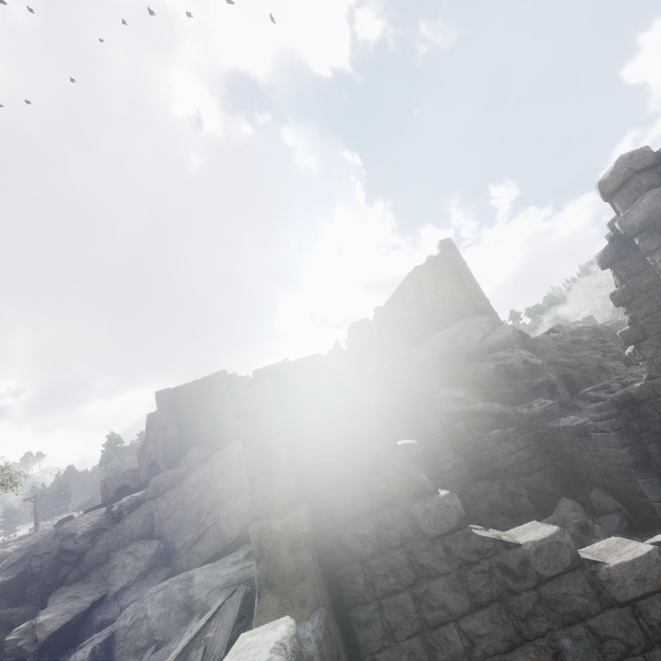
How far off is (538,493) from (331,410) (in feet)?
41.4

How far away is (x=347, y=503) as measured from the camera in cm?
473

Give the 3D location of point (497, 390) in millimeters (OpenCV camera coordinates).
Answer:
(9715, 3519, 19250)

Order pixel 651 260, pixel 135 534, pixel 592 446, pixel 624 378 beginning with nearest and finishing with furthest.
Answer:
pixel 651 260
pixel 624 378
pixel 592 446
pixel 135 534

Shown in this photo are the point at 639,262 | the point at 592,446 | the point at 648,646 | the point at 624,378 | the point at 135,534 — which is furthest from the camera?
the point at 135,534

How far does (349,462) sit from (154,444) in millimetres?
44483

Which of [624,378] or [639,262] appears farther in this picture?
[624,378]

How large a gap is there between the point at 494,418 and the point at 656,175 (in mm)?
13377

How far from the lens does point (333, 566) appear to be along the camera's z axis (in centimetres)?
447

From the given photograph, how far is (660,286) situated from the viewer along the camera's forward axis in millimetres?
7551

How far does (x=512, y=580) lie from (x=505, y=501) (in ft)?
30.4

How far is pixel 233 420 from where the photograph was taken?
26.5 m

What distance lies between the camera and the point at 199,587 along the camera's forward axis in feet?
42.6

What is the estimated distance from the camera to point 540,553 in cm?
438

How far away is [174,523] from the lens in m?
19.6

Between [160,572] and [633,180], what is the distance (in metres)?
24.2

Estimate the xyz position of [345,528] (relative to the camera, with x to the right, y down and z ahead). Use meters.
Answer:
(0.21, 2.77, 4.62)

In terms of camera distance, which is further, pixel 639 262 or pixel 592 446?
pixel 592 446

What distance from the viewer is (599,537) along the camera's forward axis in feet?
31.1

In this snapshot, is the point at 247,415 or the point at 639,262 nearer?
the point at 247,415

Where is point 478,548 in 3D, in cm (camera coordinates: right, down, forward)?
(200, 294, 445)

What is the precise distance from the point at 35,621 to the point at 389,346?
2627cm

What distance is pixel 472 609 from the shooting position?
422 cm
